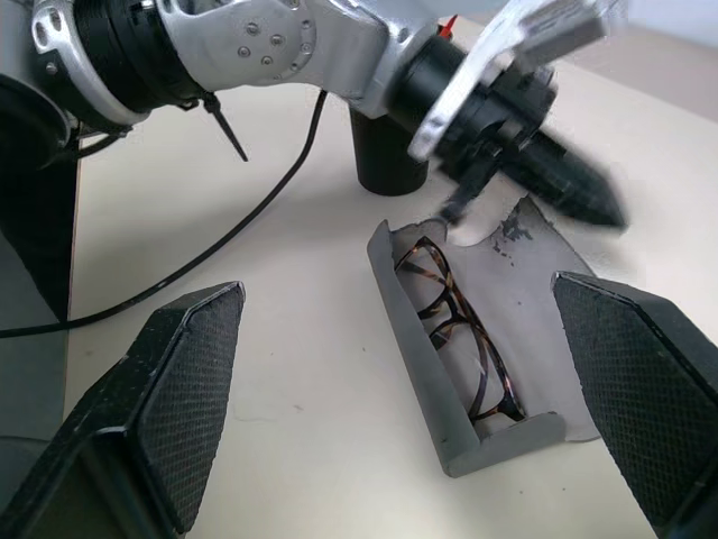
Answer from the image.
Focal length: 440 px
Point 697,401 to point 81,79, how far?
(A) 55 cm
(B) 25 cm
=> (B)
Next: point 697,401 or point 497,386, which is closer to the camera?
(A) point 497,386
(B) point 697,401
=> (B)
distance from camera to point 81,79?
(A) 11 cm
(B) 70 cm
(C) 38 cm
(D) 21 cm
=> (D)
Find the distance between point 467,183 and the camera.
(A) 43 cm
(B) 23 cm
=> (B)
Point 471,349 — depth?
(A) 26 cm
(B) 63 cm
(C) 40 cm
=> (A)
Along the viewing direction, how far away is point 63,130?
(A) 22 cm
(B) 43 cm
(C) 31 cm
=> (A)
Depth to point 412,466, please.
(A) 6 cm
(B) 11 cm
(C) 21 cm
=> (C)
